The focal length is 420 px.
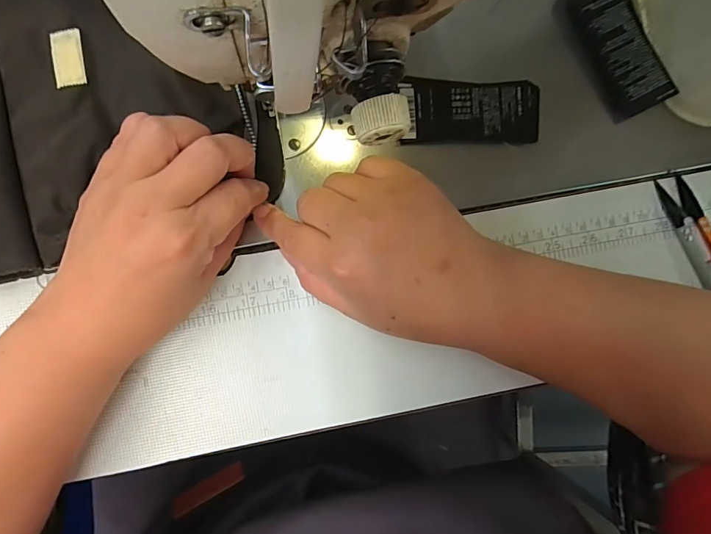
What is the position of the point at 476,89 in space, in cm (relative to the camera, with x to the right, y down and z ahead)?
(7.8, -11.7, 28.1)

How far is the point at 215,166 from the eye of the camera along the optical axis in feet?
0.657

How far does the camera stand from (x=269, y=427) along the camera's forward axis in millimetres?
261

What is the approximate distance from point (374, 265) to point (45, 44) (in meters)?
0.248

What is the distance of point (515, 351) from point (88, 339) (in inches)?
8.54

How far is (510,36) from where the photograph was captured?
295mm

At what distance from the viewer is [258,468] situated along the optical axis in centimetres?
38.2

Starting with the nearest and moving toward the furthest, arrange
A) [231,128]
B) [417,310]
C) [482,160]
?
[417,310], [231,128], [482,160]

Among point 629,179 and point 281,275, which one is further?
point 629,179

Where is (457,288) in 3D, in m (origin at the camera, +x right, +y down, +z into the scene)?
(0.050, 0.011, 0.217)

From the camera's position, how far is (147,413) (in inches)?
9.76

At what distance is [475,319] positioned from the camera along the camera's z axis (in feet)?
0.729

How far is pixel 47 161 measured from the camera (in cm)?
23.6

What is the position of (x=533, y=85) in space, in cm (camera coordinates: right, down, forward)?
(11.7, -12.1, 28.9)

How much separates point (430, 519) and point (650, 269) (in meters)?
0.215

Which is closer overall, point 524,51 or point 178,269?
point 178,269

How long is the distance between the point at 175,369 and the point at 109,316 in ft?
0.246

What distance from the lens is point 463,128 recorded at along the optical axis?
0.280m

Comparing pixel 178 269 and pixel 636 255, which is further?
pixel 636 255

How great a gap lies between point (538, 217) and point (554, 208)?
0.039 feet

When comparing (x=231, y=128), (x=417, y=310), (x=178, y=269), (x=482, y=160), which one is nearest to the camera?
(x=178, y=269)

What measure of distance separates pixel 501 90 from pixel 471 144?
4.1 cm

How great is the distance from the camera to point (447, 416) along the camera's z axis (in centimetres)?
42.9
